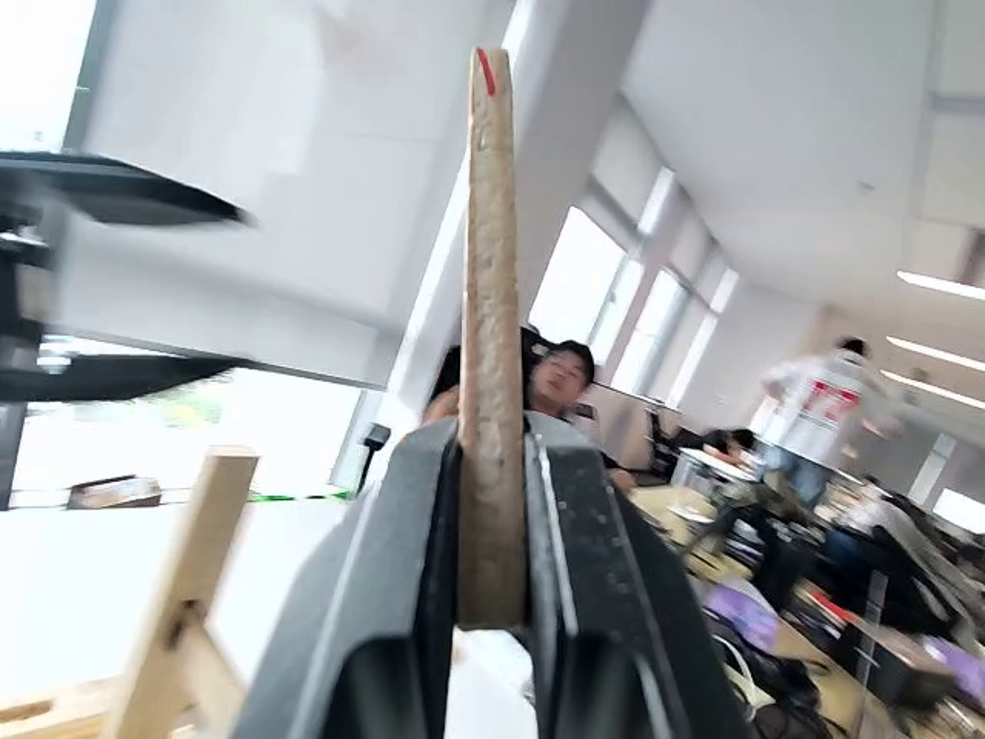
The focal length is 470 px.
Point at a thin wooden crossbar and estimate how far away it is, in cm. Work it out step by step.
Position in the image: (494, 293)
Edge pixels: (463, 338), (520, 338)
Size in the image = 520 − 463 = 57 px
Actual size ≈ 1.1 cm
Depth = focal length × actual size / size in the image = 470 × 1.1 / 57 = 9.1 cm
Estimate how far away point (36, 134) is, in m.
1.083
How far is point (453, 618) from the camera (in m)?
0.072
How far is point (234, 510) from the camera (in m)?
0.291
